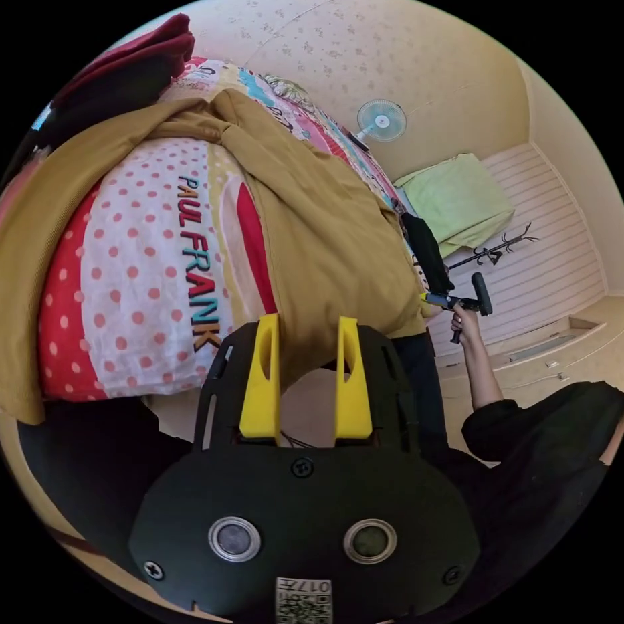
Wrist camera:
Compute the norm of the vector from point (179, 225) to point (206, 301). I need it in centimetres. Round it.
~7 centimetres
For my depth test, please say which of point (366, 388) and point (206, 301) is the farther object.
Point (206, 301)
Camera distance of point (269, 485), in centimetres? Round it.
~4 centimetres
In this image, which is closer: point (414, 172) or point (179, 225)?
Point (179, 225)
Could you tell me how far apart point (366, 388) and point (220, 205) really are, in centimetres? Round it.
~20 centimetres
